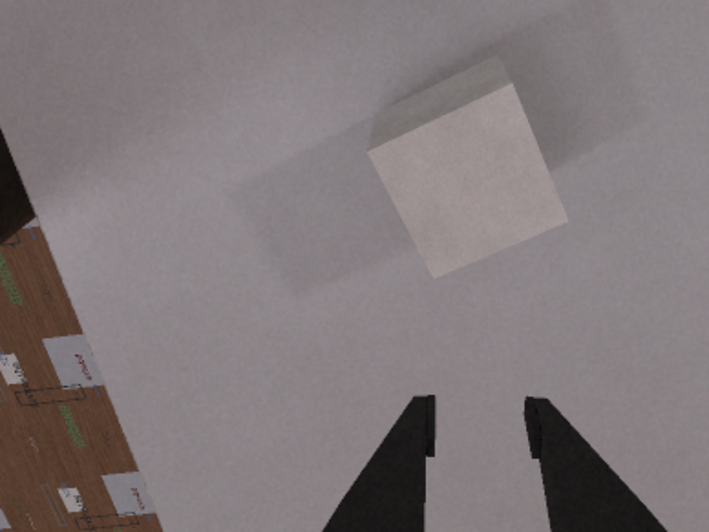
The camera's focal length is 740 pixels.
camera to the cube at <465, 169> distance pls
roughly 0.282 m
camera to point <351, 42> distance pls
roughly 0.324 m
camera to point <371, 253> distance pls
roughly 0.365 m
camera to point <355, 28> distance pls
roughly 0.321 m
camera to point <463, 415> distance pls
roughly 0.402 m
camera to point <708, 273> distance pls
roughly 0.355 m
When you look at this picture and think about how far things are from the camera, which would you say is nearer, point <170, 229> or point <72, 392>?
point <170, 229>
